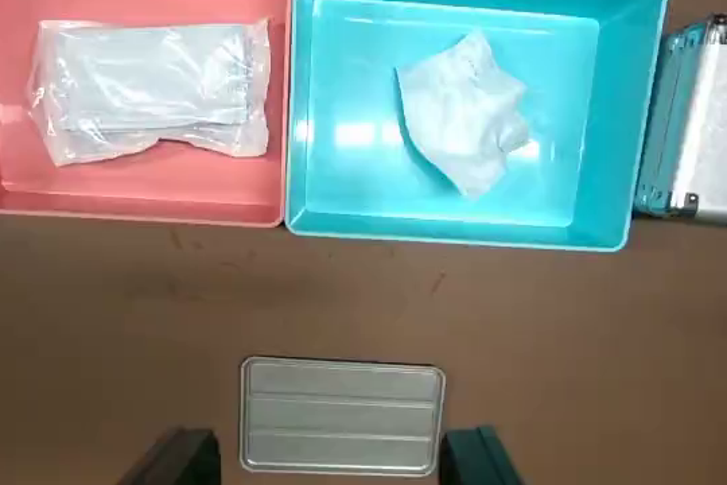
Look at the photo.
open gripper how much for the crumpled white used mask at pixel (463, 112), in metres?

0.119 metres

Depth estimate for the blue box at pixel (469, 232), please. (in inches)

20.9 inches

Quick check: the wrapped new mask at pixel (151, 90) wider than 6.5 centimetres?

Yes

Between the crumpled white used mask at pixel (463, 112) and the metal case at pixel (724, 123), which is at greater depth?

The crumpled white used mask

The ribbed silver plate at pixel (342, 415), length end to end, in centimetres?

23.8 centimetres

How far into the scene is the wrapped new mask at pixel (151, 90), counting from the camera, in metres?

0.497 metres

